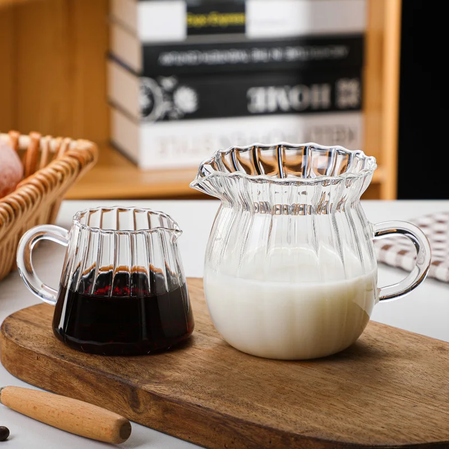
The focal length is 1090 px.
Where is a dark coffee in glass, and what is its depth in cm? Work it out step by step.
Location: (120, 284)
Edges: (109, 207), (131, 353)
Span in the image = sqrt((131 - 109)**2 + (353 - 207)**2) = 148 px
Physical span ~ 7.1 cm
Distance from the camera = focal length * physical span / span in the image = 1090 * 7.1 / 148 = 52.3 cm
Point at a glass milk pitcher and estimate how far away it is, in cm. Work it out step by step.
Location: (294, 248)
Edges: (274, 144), (316, 356)
Span in the image = sqrt((316 - 274)**2 + (356 - 144)**2) = 216 px
Physical span ~ 10.1 cm
Distance from the camera = focal length * physical span / span in the image = 1090 * 10.1 / 216 = 51.0 cm
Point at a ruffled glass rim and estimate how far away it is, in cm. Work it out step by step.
Location: (275, 177)
Edges: (198, 169), (375, 162)
Span in the image = sqrt((375 - 198)**2 + (169 - 162)**2) = 177 px
Physical span ~ 8.5 cm
Distance from the camera = focal length * physical span / span in the image = 1090 * 8.5 / 177 = 52.3 cm
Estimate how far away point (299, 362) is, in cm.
51.7
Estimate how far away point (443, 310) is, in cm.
62.5
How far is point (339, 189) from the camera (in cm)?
50.4
